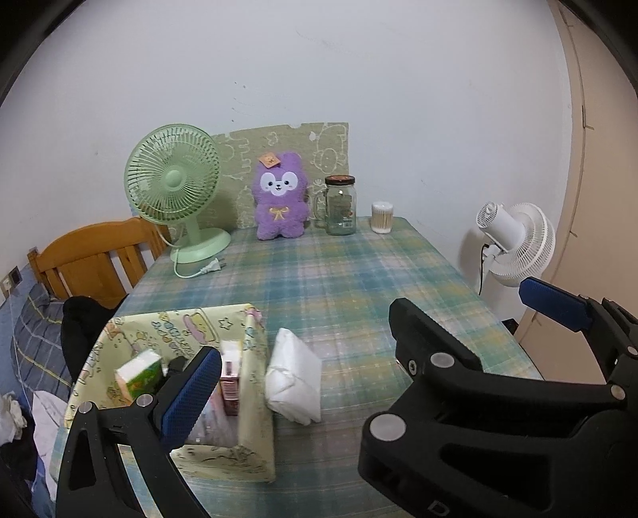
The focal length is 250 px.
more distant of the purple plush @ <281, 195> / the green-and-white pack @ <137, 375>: the purple plush
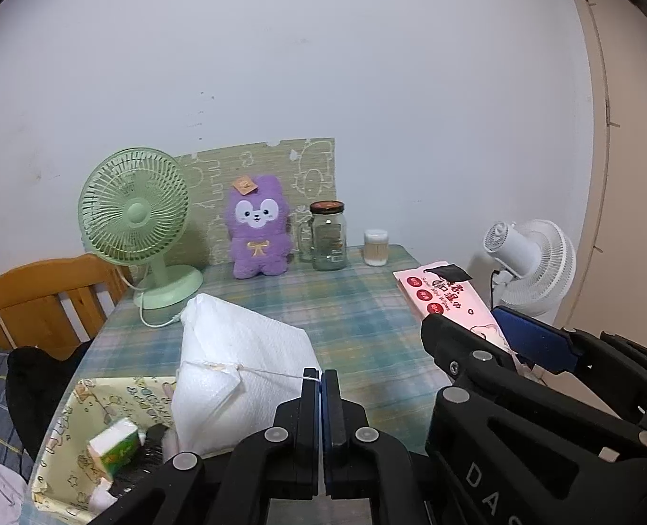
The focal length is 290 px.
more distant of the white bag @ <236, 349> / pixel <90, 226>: pixel <90, 226>
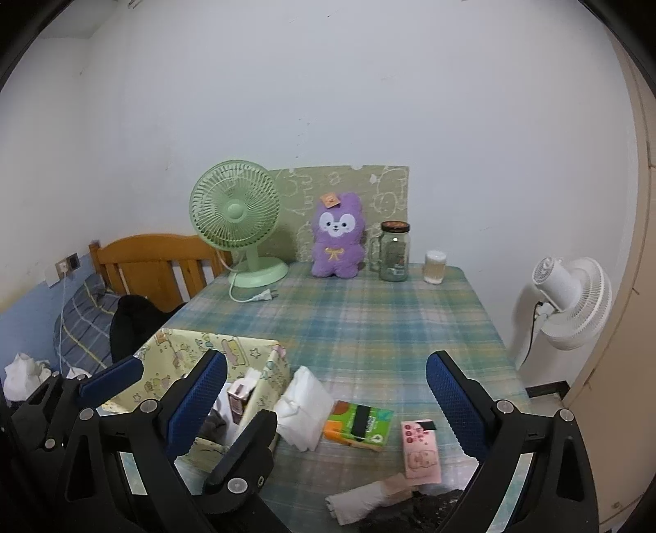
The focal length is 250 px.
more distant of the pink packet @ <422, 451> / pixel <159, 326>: pixel <159, 326>
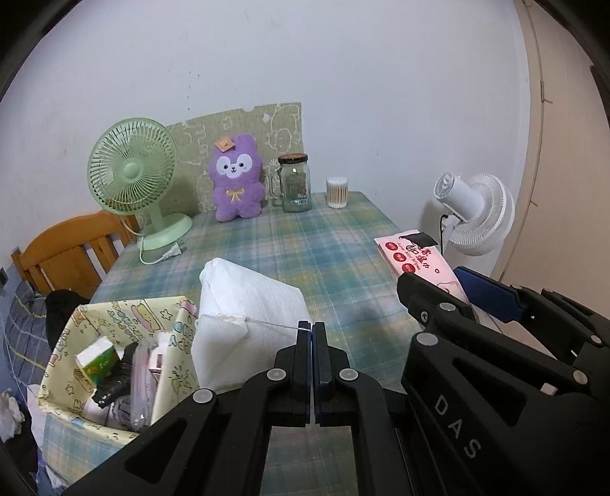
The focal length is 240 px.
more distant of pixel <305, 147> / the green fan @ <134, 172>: pixel <305, 147>
